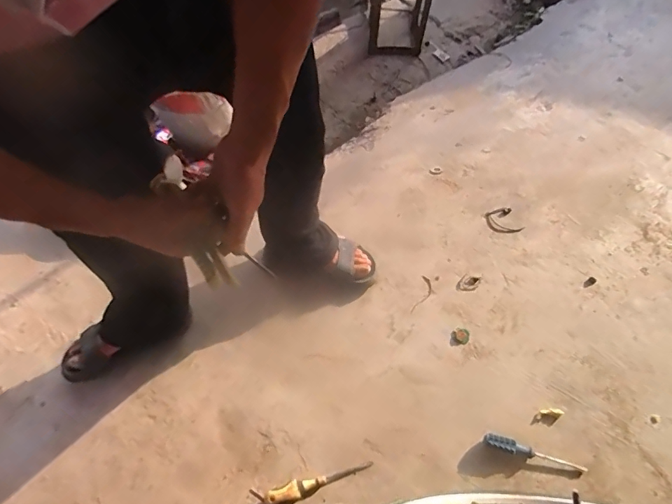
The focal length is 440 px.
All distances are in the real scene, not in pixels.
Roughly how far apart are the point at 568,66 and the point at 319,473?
1.46 meters

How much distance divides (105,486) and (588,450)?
97.2cm

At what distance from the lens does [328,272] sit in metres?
1.07

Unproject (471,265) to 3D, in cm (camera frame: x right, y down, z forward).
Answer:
(33.2, 3.4, 108.2)

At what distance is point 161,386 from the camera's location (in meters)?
0.97

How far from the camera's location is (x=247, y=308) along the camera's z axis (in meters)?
1.06

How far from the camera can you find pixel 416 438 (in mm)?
898

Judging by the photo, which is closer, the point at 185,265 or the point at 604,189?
the point at 185,265

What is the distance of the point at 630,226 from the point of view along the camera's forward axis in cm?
110.8

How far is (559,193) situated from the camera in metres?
1.16

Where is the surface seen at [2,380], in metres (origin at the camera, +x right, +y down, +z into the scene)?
(-0.813, 0.315, 1.091)

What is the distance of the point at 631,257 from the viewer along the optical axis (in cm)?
106.5

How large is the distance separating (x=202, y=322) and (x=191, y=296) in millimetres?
67

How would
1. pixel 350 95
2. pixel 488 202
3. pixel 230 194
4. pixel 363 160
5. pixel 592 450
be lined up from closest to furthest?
pixel 230 194, pixel 592 450, pixel 488 202, pixel 363 160, pixel 350 95

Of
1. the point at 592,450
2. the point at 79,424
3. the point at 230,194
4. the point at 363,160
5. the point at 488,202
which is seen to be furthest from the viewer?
the point at 363,160

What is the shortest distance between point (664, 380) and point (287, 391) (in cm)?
79.0

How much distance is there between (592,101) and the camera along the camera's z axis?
133.0cm

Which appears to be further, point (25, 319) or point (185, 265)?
point (25, 319)

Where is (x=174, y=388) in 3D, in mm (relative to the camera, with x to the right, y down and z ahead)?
(-354, 301, 975)

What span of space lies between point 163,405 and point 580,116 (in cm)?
135.2

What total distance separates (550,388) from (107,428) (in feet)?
3.11

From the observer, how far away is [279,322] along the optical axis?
1.05 m

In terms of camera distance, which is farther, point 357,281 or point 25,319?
point 25,319
